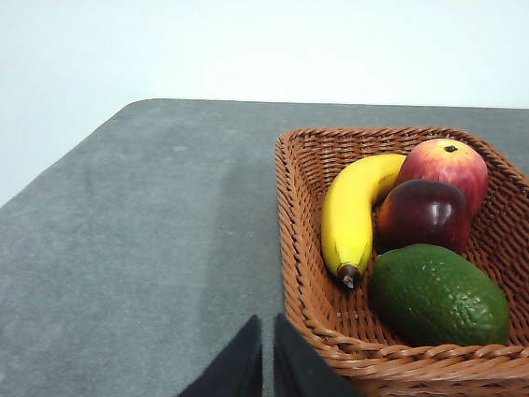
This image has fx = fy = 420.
Query: Estimate the straight-line distance from the gripper tips to the brown wicker basket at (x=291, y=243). In m, please.
Result: The separation between the fingertips and the brown wicker basket measures 0.137 m.
Query: Which direction, left or right, aligns the end effector with the avocado?
Result: The lateral correction needed for the avocado is to the right.
Query: How big is the gap between the gripper tips and the dark maroon fruit at (x=422, y=213)? In m, please.
Result: The gap between the jaw tips and the dark maroon fruit at (x=422, y=213) is about 0.200 m.
Query: Determine if the banana is positioned left of the end effector. Return a boolean.
Result: False
Query: The red-orange fruit at (x=444, y=164), relative to the gripper: left side or right side?
Result: To grasp the red-orange fruit at (x=444, y=164), the jaws have to slide right.
Query: Along the approach axis only, how far from the fingertips to the avocado? In m, please.
Result: Measured along the approach axis, the fingertips are short of the avocado by 0.096 m.
